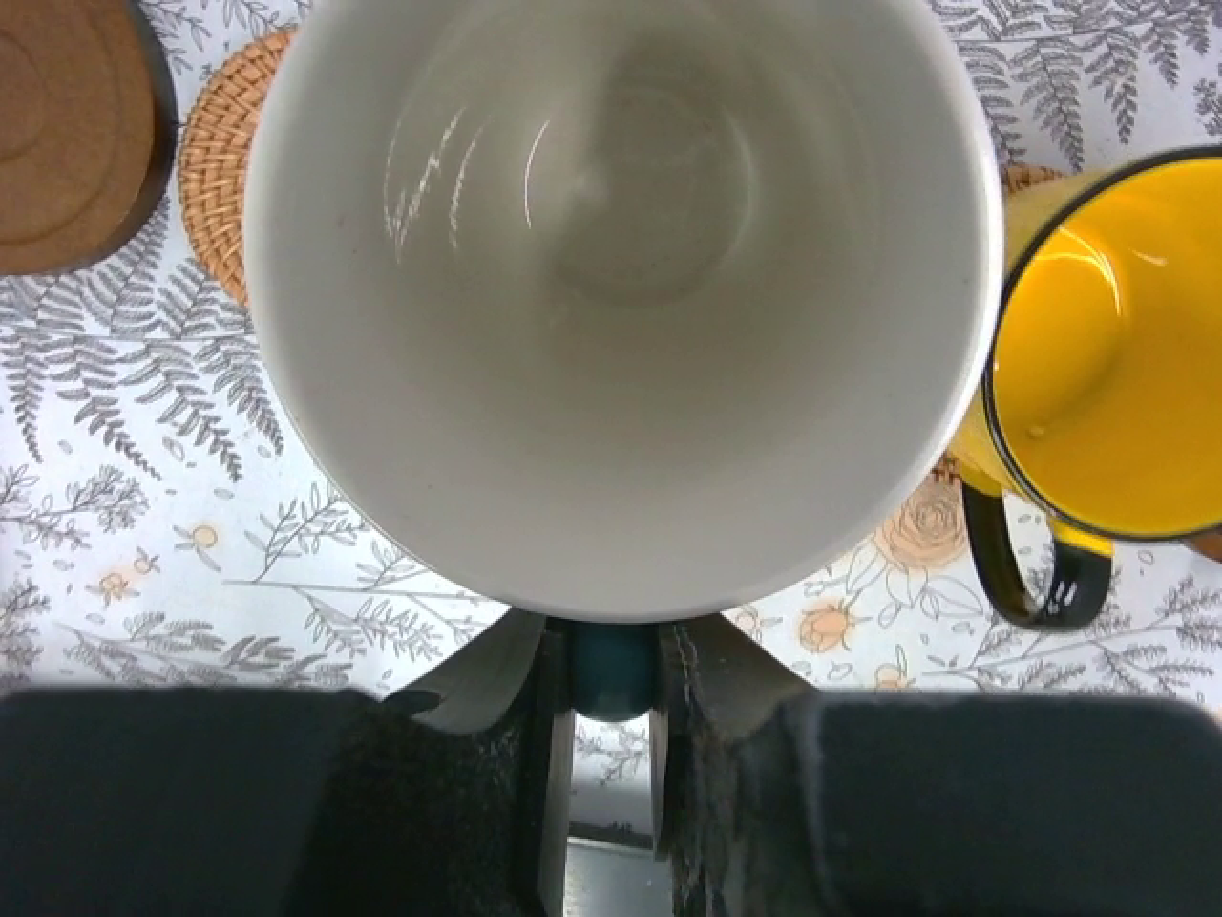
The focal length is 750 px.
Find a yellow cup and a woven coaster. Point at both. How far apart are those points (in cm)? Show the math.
Yellow cup: pixel (1093, 421), depth ~ 23.4 cm
Woven coaster: pixel (222, 123), depth ~ 23.3 cm
Gap across the image ~ 29.0 cm
Depth gap = 23.4 - 23.3 = 0.1 cm
Straight-line distance = sqrt(gap across the image**2 + depth gap**2) = sqrt(29.0**2 + 0.1**2) = 29.0 cm
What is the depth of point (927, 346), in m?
0.085
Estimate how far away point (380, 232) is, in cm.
9.3
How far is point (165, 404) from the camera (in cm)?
26.1
